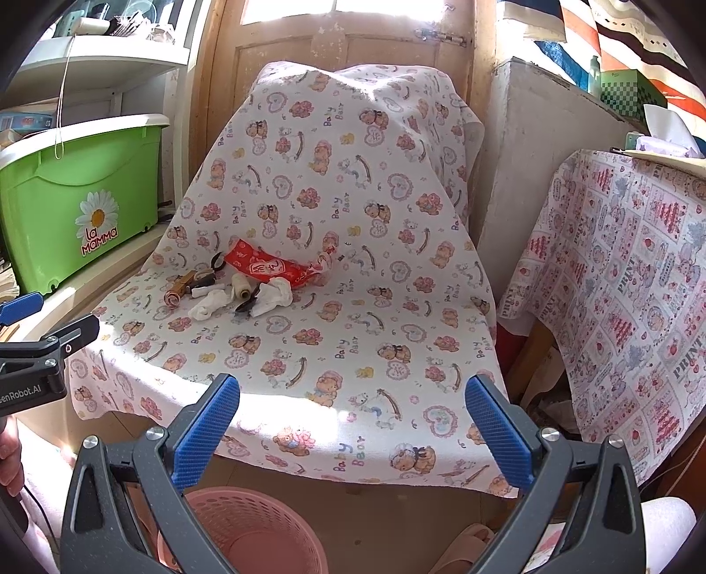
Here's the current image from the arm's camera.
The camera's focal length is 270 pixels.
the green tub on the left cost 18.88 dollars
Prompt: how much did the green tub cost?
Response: 18.88 dollars

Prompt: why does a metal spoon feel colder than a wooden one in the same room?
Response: metal conducts heat away from your hand faster than wood does.

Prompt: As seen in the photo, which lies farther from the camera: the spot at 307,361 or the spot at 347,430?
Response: That's the spot at 307,361.

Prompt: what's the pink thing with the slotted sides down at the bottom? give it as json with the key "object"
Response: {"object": "plastic basket"}

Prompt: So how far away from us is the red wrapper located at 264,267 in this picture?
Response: 393 mm or so.

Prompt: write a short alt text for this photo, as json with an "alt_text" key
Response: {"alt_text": "a gripper with blue pads facing a cloth-covered surface with a small pile of litter on it, in a sunlit room"}

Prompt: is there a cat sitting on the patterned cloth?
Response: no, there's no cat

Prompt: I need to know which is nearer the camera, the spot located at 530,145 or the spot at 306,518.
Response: That's the spot located at 530,145.

